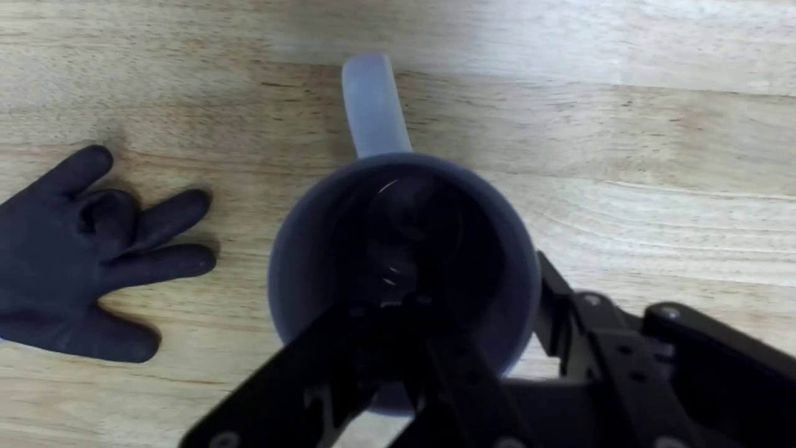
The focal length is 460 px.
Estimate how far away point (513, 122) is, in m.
0.252
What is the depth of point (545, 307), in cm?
15.0
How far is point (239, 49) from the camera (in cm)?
25.5
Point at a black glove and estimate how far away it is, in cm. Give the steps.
Pixel: (56, 262)
Edges: (88, 356), (115, 189)
Span in pixels = √((115 − 88)² + (356 − 189)²) = 169 px
True span ≈ 10.6 cm
Depth = focal length × true span / span in pixels = 460 × 10.6 / 169 = 28.9 cm
